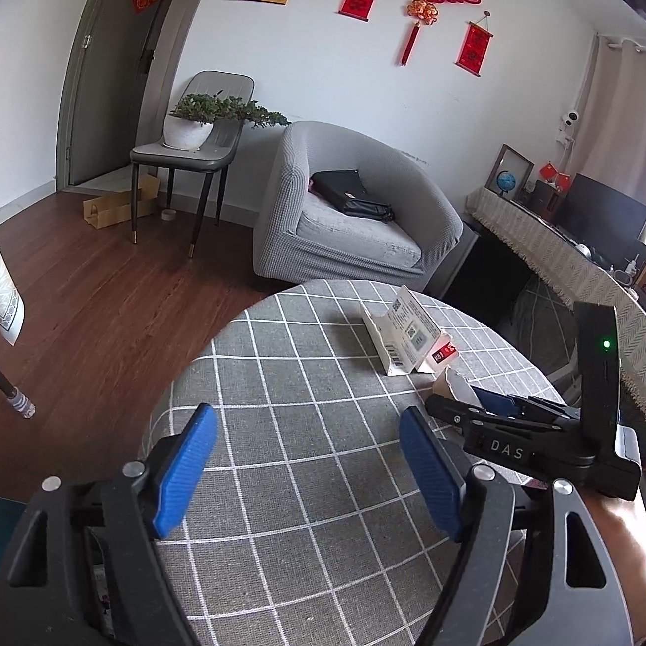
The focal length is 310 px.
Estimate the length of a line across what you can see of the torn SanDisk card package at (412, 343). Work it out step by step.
True size ~ 7.7 cm
Opposite edges: (394, 301), (426, 373)
Apparent size = sqrt((426 - 394)**2 + (373 - 301)**2) = 79 px
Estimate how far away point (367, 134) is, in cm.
126.8
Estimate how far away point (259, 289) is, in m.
1.197
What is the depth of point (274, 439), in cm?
17.8
